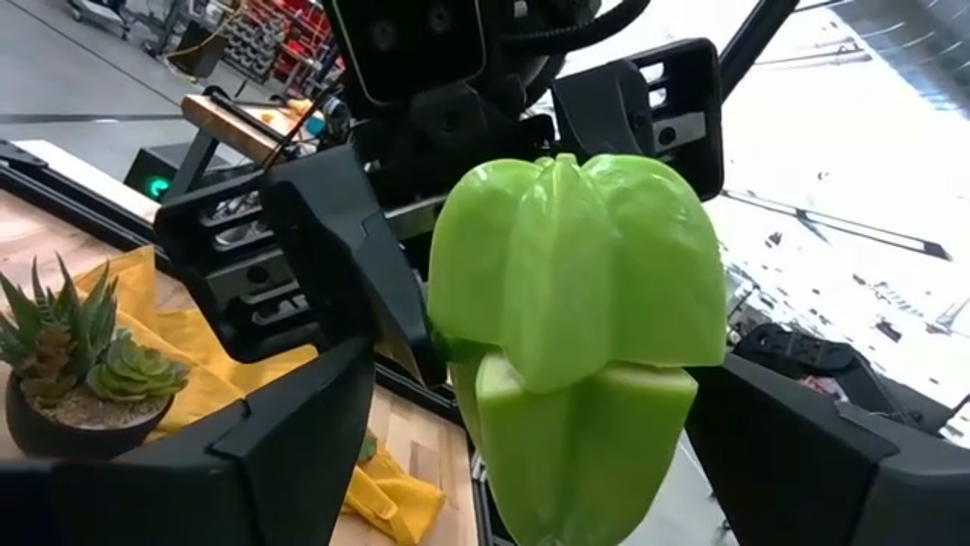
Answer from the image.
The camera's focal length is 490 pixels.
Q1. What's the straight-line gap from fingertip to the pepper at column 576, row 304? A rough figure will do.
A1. 4 cm.

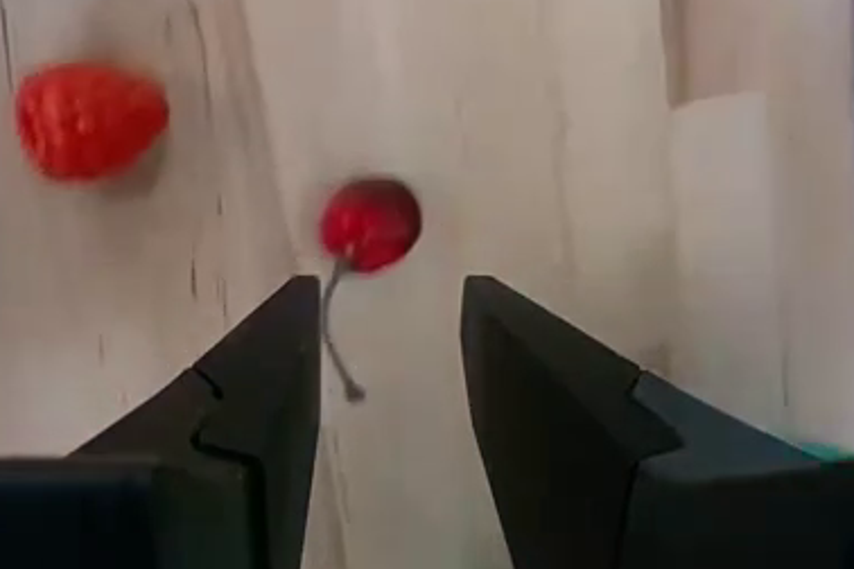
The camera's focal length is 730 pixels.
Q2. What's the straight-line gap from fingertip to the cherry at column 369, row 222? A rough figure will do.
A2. 5 cm.

